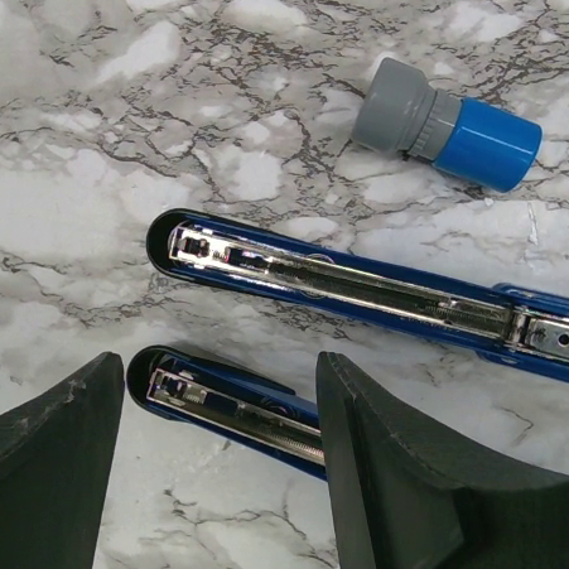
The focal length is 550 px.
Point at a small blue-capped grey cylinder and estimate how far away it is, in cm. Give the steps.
Position in the image: (478, 143)
Endpoints: (366, 97), (532, 163)
Size in pixels = sqrt((532 - 366)^2 + (163 - 97)^2) = 179 px
Physical size ≈ 6.4 cm
Depth = focal length * physical size / size in pixels = 550 * 6.4 / 179 = 19.7 cm
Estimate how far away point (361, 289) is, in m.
0.206
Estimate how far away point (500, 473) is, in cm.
6.8
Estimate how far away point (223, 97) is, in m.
0.233
